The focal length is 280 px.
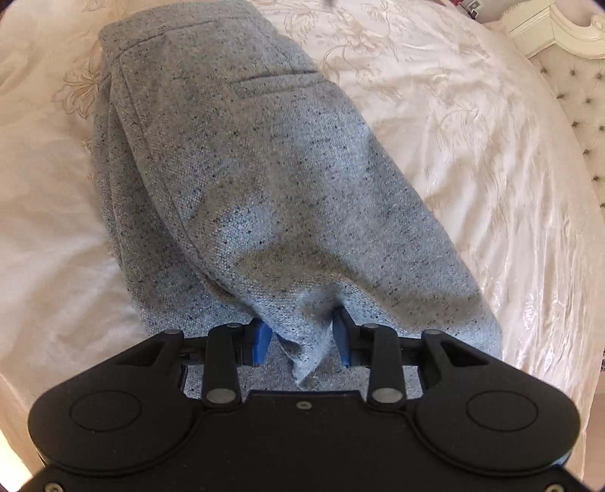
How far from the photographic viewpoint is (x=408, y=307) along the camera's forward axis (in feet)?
0.560

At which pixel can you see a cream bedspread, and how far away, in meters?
[473,125], 0.320 meters

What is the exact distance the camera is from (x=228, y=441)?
46mm

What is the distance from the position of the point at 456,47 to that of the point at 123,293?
63.4cm

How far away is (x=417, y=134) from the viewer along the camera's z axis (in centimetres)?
25.0

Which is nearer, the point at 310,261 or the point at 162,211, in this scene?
the point at 162,211

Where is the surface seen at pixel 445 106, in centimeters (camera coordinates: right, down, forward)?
(17.1, -17.7, 28.8)

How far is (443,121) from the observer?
0.278m

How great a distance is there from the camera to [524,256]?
0.345m

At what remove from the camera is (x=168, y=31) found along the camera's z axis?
117 mm

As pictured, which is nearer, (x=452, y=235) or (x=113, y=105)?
(x=113, y=105)

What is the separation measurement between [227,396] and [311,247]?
9.5 centimetres

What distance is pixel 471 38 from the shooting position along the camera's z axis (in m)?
0.501

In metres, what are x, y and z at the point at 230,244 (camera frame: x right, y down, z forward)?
(-0.033, -0.003, 0.122)

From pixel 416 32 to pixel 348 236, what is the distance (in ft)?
1.226

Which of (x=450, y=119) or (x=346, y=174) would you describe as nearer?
(x=346, y=174)

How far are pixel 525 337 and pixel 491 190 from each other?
0.745 ft

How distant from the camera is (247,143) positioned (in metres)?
0.130
